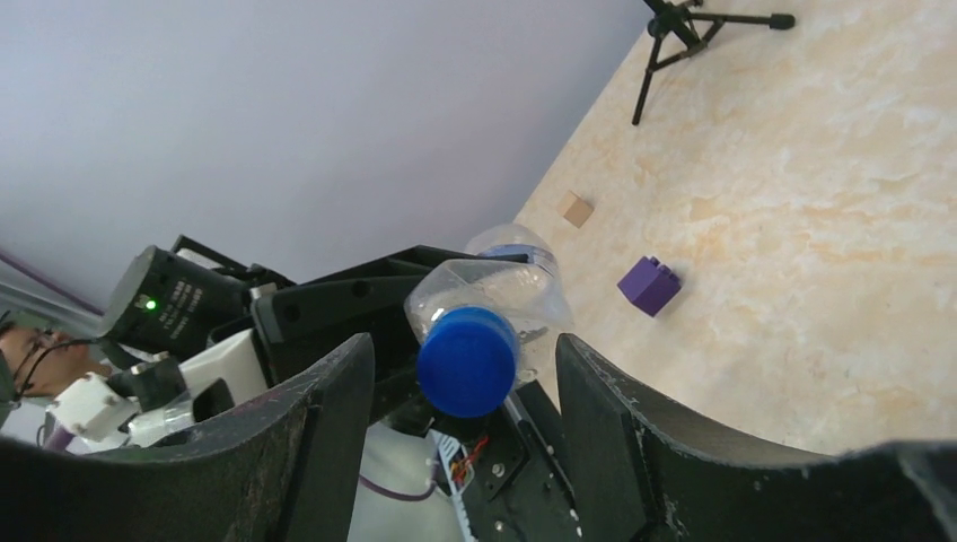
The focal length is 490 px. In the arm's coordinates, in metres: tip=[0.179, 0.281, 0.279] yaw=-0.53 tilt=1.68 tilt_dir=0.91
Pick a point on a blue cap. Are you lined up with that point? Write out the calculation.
Blue cap: at (466, 366)
Spot straight below the gripper: (465, 341)
Offset right in the picture ≈ -0.002 m
Offset up in the picture ≈ -0.007 m
Picture right, in the arm's axes = (cos(yaw), sin(yaw)) = (cos(-0.53), sin(-0.53)) = (0.863, -0.506)
Picture up, in the arm's axes = (-sin(yaw), cos(yaw)) = (0.506, 0.863)
Move = offset right × picture right + offset up × picture up = -0.002 × (0.863, -0.506) + (-0.007) × (0.506, 0.863) = (-0.005, -0.005) m
New position = tip + move = (0.179, 0.281) + (-0.005, -0.005) = (0.174, 0.276) m
Length of the move = √((-0.005)² + (-0.005)²) = 0.007 m
Lined up (within 0.02 m)? 0.007 < 0.02, so yes
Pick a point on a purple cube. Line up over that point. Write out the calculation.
Purple cube: at (649, 285)
Spot straight below the gripper: (465, 341)
Offset right in the picture ≈ -0.032 m (as if seen from straight overhead; perspective puts the point's pixel right of the landing spot)
Offset up in the picture ≈ 0.222 m
Picture right, in the arm's axes = (cos(yaw), sin(yaw)) = (cos(-0.53), sin(-0.53)) = (0.863, -0.506)
Picture up, in the arm's axes = (-sin(yaw), cos(yaw)) = (0.506, 0.863)
Move = offset right × picture right + offset up × picture up = -0.032 × (0.863, -0.506) + 0.222 × (0.506, 0.863) = (0.085, 0.208) m
New position = tip + move = (0.179, 0.281) + (0.085, 0.208) = (0.264, 0.489) m
Length of the move = √(0.085² + 0.208²) = 0.225 m
Lined up already (within 0.02 m)? 0.225 ≥ 0.02, so no
